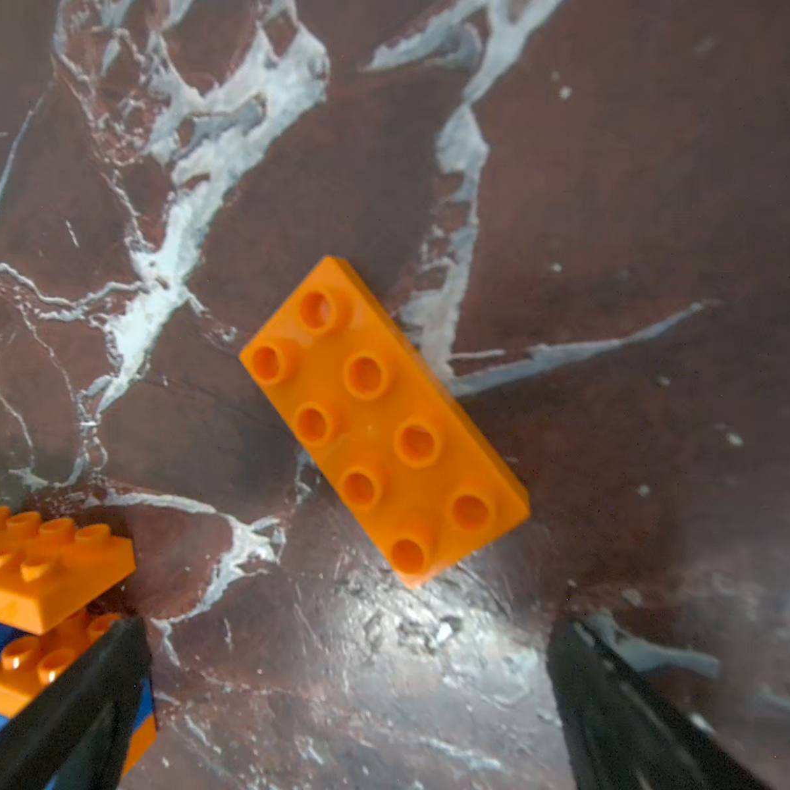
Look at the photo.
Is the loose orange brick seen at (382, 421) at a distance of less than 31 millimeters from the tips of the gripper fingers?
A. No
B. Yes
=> A.
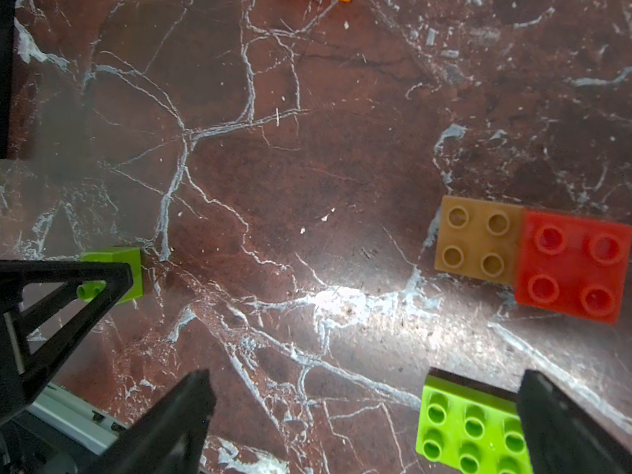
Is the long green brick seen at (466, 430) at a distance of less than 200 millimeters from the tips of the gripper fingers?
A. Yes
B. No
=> A.
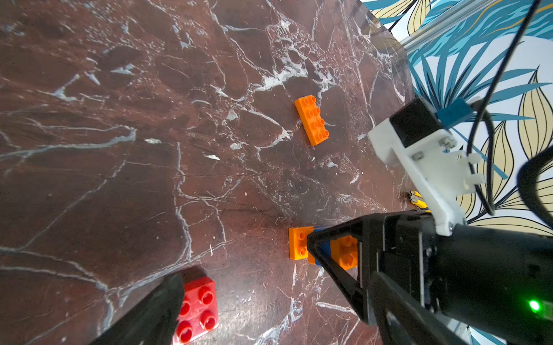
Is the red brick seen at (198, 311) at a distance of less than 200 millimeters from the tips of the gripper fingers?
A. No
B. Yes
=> B.
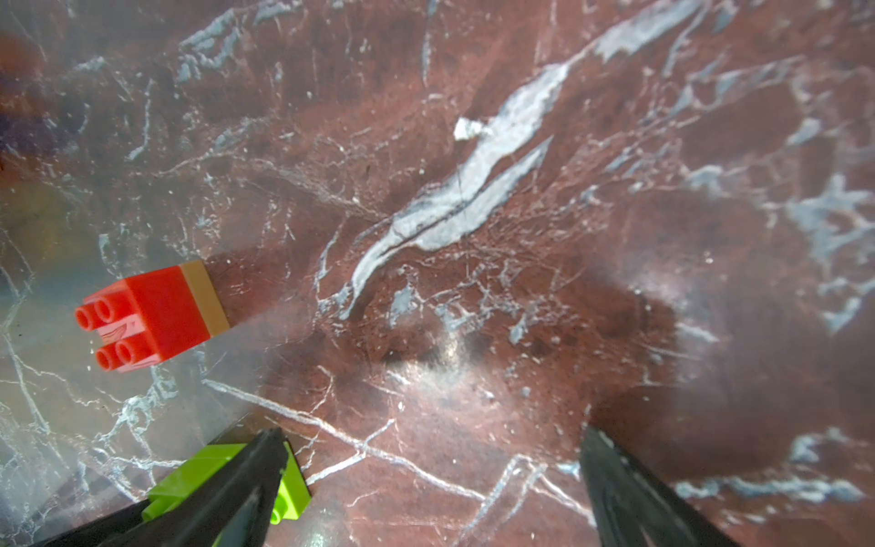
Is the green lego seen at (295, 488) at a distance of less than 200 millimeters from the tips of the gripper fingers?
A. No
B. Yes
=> B.
